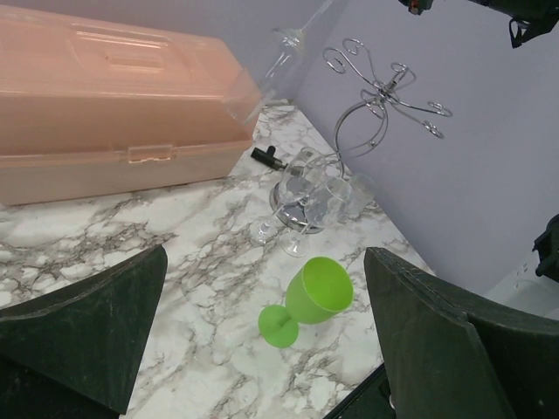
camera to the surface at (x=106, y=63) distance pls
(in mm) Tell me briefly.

Roughly 481 millimeters.

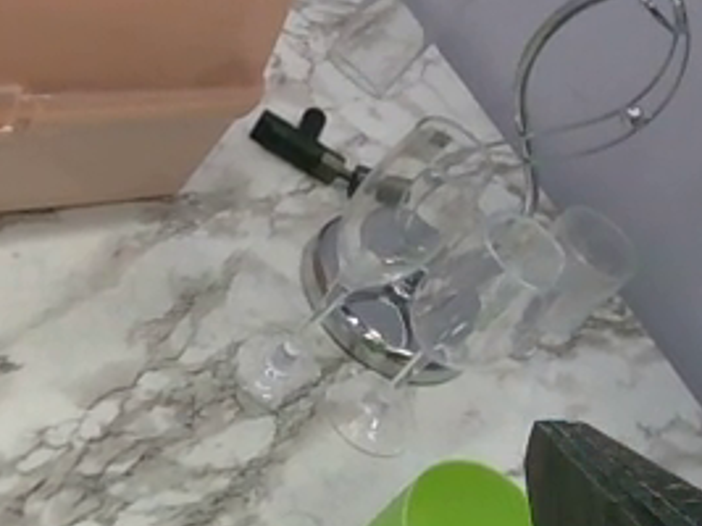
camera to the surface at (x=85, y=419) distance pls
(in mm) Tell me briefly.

Roughly 584 millimeters.

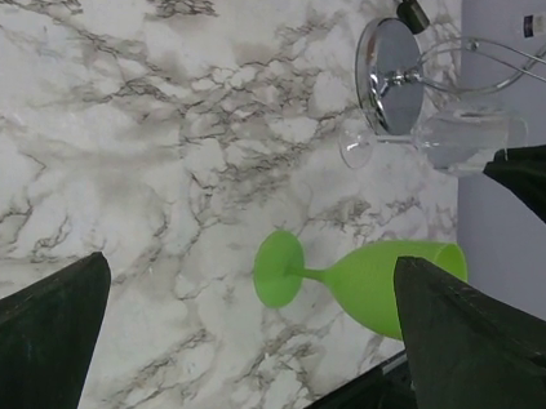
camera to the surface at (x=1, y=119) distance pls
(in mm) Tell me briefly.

Roughly 291 millimeters.

